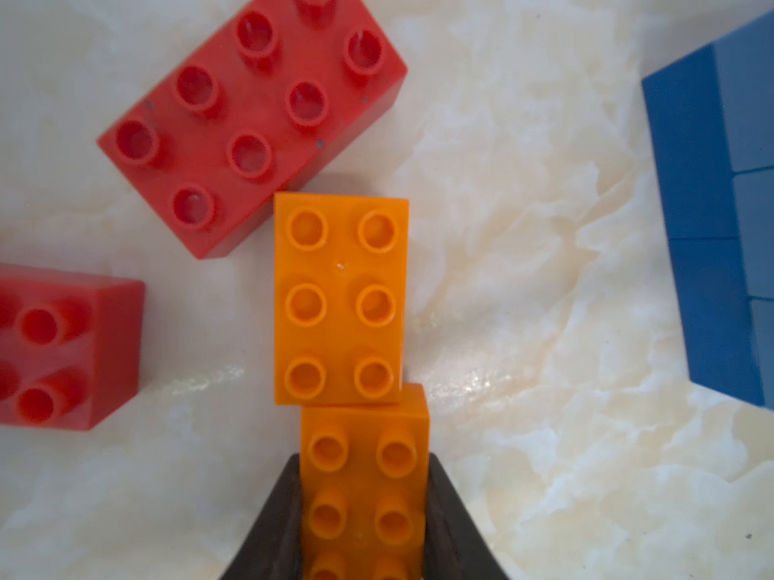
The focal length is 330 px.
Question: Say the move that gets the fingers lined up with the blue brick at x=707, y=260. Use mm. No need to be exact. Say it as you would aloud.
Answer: Right one hundred millimetres, then up fifty-one millimetres

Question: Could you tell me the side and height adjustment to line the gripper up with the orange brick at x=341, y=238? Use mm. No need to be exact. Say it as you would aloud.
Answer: Left five millimetres, then up sixty-five millimetres

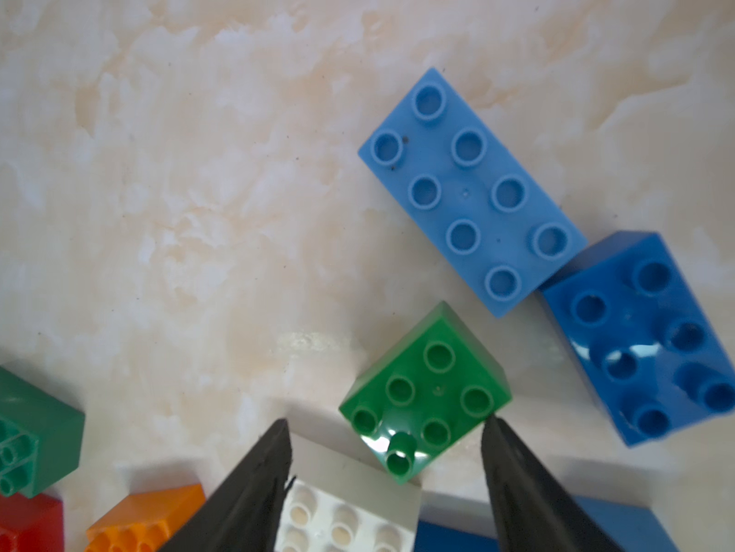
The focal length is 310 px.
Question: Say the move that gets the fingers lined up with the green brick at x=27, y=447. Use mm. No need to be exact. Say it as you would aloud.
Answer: Left one hundred sixty-eight millimetres, then down forty-five millimetres

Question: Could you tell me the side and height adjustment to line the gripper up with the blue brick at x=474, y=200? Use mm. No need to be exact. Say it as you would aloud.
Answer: Right twenty-three millimetres, then up sixty-five millimetres

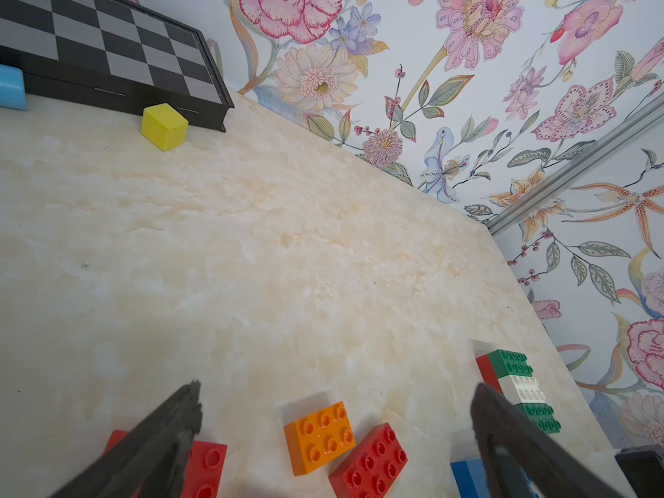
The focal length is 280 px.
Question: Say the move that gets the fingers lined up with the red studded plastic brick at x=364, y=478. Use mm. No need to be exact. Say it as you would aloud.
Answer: Right twenty millimetres, then down one hundred fifty-six millimetres

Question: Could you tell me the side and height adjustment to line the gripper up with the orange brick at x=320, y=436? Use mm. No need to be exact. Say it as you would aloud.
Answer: Left thirteen millimetres, then down one hundred twenty-nine millimetres

